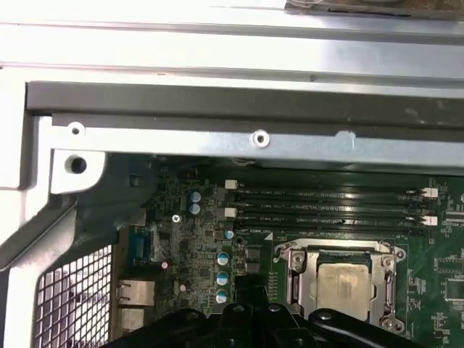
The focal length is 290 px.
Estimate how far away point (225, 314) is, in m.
0.110
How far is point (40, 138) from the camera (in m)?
0.079
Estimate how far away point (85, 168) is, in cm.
8.1
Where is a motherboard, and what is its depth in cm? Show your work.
Position in the image: (365, 246)
Endpoints: (295, 308), (303, 170)
Size in pixels = sqrt((303 - 295)^2 + (308 - 170)^2) = 138 px
Physical size: about 10.6 cm
Depth = focal length * physical size / size in pixels = 290 * 10.6 / 138 = 22.3 cm
